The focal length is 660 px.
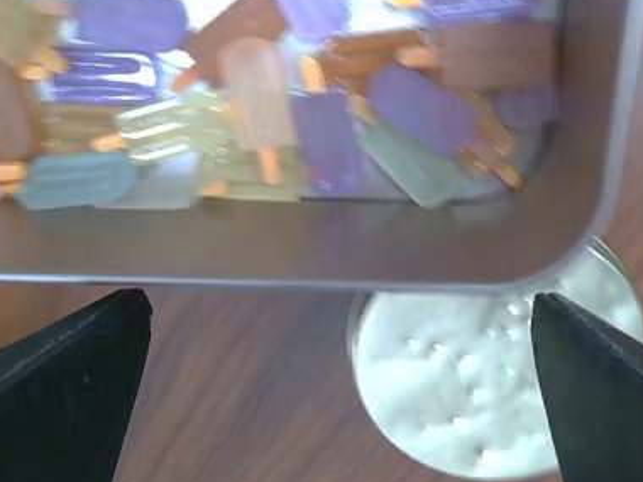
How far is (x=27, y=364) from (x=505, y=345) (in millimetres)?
123

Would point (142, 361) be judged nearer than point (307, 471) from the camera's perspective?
Yes

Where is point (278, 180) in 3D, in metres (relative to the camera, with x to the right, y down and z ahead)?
(-0.011, -0.016, 0.169)

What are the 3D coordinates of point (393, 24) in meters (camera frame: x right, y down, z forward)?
(0.017, -0.052, 0.155)

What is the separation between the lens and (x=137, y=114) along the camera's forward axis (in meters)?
0.167

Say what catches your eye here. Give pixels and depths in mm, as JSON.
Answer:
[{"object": "silver tray", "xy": [332, 262], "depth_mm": 141}, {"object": "gold round lid", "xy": [493, 372], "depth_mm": 184}]

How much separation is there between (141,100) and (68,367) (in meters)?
0.077

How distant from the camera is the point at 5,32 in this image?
162 mm

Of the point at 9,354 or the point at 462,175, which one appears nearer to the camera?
the point at 9,354

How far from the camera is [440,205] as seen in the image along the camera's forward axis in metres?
0.168

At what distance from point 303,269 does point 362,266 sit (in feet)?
0.041

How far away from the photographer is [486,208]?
16.4 centimetres

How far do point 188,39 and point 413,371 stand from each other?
0.350ft

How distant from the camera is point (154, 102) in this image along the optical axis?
0.545 ft

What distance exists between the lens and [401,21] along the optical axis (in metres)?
0.155

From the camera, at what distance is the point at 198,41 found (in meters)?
0.160

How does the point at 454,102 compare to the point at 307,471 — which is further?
the point at 307,471

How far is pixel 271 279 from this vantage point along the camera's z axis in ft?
0.445
